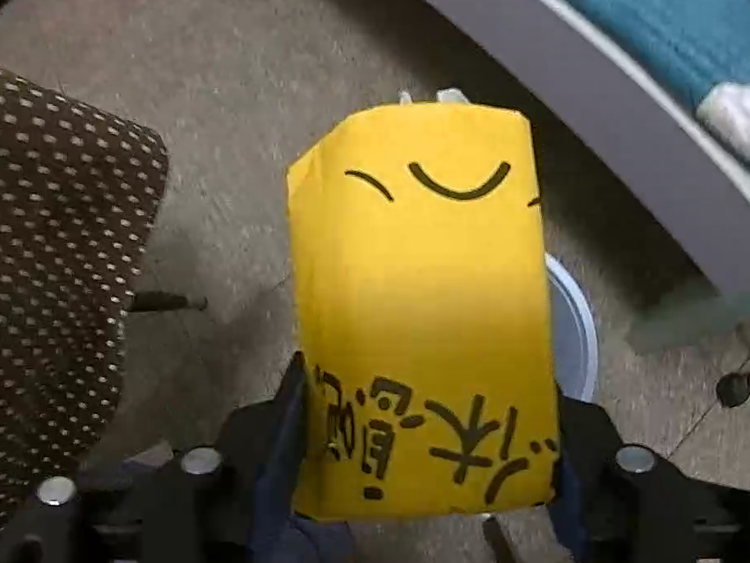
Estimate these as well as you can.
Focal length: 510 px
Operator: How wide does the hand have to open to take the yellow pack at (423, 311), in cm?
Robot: approx. 5 cm
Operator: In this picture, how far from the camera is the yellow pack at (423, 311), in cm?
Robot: approx. 9 cm
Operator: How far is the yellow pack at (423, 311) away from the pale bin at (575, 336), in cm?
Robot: approx. 43 cm
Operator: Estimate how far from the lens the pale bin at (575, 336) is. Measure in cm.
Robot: approx. 48 cm
